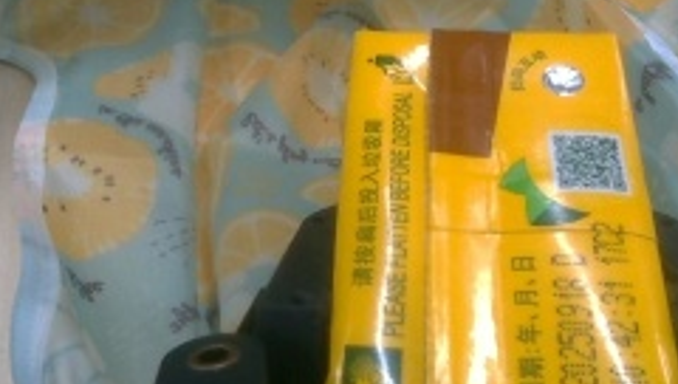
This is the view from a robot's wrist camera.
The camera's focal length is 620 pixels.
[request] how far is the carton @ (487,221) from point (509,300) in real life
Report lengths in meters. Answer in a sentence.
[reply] Measured point to point, point (509,300) and the carton @ (487,221) are 0.010m apart.
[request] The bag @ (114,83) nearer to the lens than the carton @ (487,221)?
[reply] No
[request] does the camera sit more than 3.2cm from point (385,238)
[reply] Yes
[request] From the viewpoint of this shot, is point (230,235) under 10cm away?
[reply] No
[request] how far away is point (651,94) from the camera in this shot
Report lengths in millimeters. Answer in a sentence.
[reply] The distance between the lens and point (651,94) is 176mm.
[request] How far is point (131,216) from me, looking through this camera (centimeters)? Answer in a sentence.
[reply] Point (131,216) lies at roughly 17.4cm from the camera.
